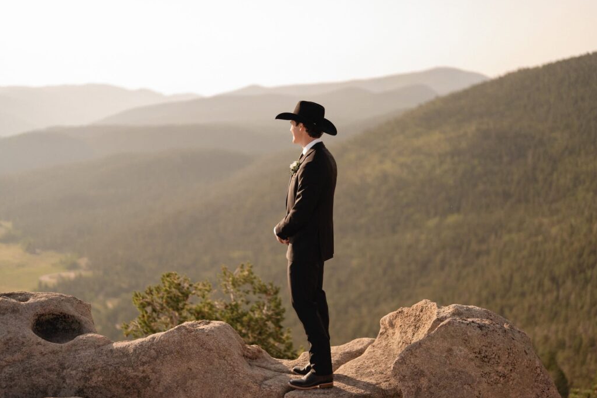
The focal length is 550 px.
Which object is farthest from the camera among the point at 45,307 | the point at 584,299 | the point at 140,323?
the point at 584,299

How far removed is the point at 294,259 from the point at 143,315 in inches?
543

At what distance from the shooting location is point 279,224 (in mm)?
7906

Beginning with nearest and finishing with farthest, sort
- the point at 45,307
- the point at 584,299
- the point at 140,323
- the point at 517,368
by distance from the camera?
the point at 517,368 < the point at 45,307 < the point at 140,323 < the point at 584,299

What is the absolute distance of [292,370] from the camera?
8.99m

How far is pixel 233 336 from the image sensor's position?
917 centimetres

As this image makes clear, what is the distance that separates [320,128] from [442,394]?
408 centimetres

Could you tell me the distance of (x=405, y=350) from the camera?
7784 millimetres

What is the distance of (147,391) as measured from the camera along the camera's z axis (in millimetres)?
8282

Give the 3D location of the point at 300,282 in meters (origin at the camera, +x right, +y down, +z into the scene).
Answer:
(0.03, 1.20, 7.82)

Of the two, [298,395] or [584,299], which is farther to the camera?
[584,299]

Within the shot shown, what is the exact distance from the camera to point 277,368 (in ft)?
30.7

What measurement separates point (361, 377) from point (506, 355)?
7.46 feet

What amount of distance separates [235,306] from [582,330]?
6512cm

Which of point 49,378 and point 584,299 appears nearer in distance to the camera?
point 49,378

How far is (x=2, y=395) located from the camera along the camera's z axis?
26.9 ft

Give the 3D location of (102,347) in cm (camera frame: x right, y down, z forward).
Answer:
(-312, 238, 874)

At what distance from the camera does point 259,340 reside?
21.9 meters

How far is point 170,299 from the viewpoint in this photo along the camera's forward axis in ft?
66.0

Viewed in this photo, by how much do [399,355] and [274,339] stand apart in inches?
594

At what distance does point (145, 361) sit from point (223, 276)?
50.8 feet

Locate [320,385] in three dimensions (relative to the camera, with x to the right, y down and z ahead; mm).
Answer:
(324, 2795, 8187)

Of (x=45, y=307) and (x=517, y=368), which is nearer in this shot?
(x=517, y=368)
